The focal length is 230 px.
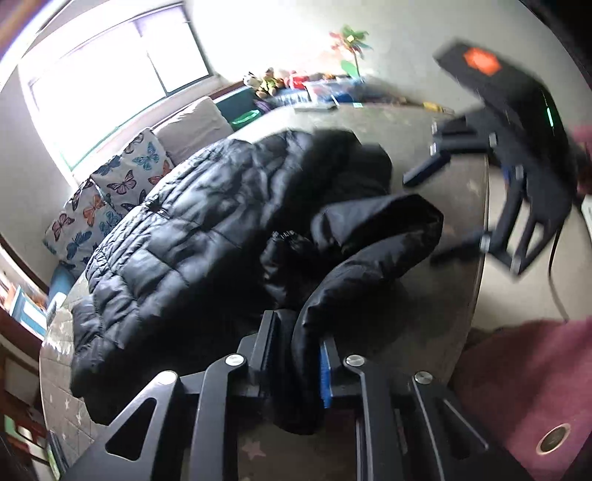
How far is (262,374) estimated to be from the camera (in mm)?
73

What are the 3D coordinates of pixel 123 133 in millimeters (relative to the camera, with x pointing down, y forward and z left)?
(-1181, 1494, 1723)

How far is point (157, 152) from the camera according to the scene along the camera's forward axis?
130.4 cm

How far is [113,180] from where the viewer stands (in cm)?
113.0

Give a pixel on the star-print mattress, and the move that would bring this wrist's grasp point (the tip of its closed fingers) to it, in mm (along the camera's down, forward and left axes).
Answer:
(459,185), offset (-120, 93, -204)

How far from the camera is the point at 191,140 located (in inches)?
57.10

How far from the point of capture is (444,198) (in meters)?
0.218

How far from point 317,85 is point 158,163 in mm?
1307

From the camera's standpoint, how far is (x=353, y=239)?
0.147 metres

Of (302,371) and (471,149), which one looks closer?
(302,371)

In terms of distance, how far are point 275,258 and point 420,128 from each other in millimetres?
399

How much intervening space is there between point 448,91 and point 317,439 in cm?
173.7

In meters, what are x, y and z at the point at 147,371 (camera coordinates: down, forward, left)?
(0.121, 0.170, 0.155)

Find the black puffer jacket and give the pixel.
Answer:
(207, 237)

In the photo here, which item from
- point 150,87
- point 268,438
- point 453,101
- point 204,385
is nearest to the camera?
point 204,385

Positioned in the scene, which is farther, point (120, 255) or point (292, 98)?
point (292, 98)

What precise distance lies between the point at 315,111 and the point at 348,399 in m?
0.645

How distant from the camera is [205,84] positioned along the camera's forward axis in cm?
193.0

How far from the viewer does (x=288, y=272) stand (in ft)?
0.540
